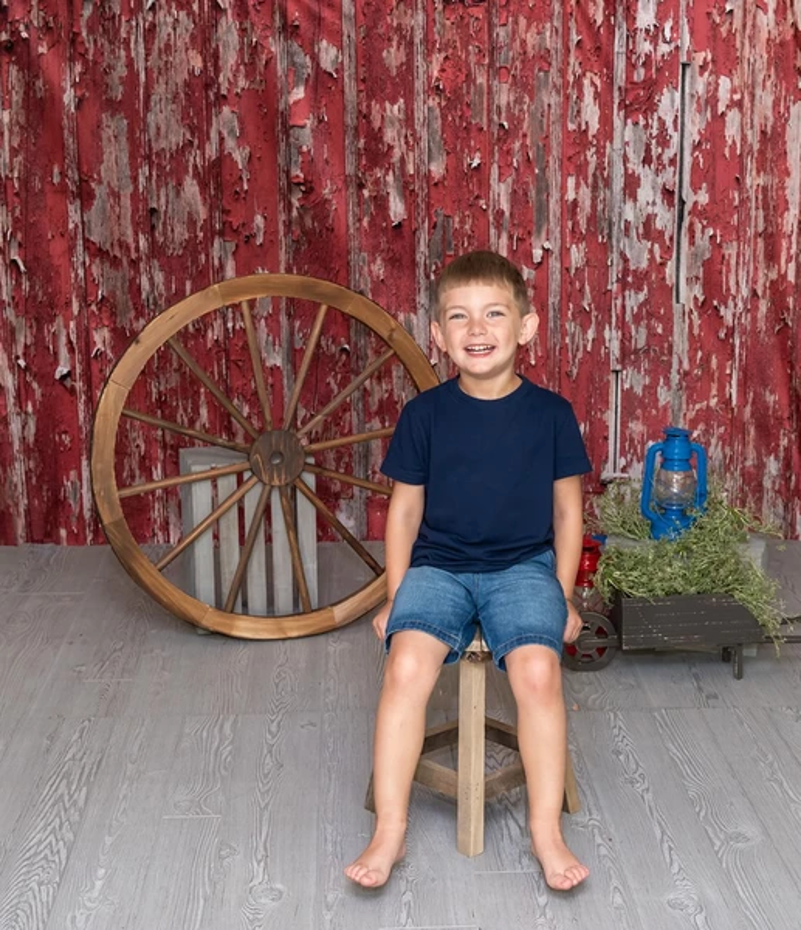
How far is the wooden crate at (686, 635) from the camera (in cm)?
261.9
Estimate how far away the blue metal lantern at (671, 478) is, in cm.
279.9
